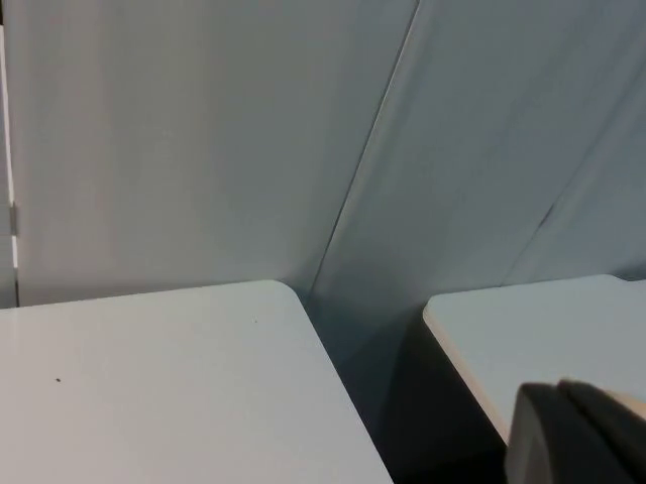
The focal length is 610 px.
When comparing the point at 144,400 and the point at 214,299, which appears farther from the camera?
the point at 214,299

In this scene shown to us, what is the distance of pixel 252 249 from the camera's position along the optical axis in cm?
84.0

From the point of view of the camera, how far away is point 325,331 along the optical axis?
3.354 ft

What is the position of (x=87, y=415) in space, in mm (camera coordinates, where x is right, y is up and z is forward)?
(-254, -170, 673)

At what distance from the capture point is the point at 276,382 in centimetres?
77.2

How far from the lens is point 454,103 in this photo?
0.77 meters

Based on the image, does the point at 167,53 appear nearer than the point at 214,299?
Yes

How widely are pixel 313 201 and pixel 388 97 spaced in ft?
0.55

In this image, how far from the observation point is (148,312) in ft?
2.64

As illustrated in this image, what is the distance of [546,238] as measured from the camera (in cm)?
102.7

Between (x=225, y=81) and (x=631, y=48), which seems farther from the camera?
(x=631, y=48)

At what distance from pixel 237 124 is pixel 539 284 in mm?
656

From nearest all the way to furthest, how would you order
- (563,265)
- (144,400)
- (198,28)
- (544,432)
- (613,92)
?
(544,432) → (198,28) → (144,400) → (613,92) → (563,265)

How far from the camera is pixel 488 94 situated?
77.3 centimetres

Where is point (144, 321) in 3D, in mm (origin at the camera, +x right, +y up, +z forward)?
(-227, -79, 790)

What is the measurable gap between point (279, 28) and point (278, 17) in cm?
1.2

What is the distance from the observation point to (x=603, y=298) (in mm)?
1108

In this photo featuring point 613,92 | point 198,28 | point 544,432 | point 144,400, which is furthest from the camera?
point 613,92

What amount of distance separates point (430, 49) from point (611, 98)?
1.014ft

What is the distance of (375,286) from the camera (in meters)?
0.98

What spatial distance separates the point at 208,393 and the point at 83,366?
0.15 m

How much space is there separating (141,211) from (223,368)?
0.22m

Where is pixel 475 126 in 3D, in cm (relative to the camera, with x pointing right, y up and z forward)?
(20.0, 17.3, 80.3)
